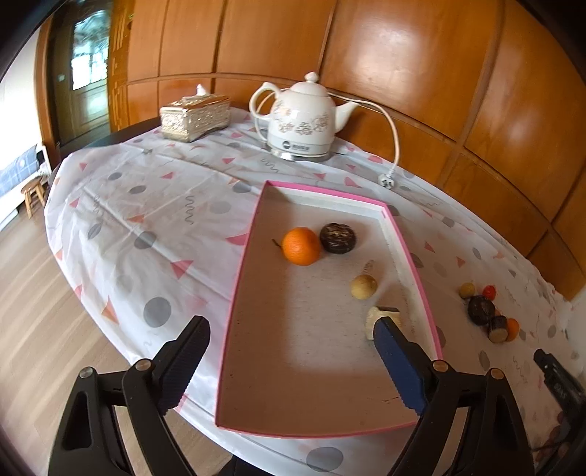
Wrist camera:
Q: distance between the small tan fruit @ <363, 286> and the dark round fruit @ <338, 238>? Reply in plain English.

The distance from the small tan fruit @ <363, 286> to the dark round fruit @ <338, 238> is 2.6 in.

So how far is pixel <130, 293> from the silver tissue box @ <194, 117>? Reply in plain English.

The 3D distance between pixel <130, 293> and the silver tissue box @ <194, 117> comes to 17.6 in.

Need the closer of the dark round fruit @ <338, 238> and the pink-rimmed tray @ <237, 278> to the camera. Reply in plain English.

Of the dark round fruit @ <338, 238> and the pink-rimmed tray @ <237, 278>, the lower depth value goes to the pink-rimmed tray.

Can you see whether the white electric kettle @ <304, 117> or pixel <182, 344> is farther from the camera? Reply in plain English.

Checking the white electric kettle @ <304, 117> against pixel <182, 344>, the farther from the camera turns out to be the white electric kettle @ <304, 117>.

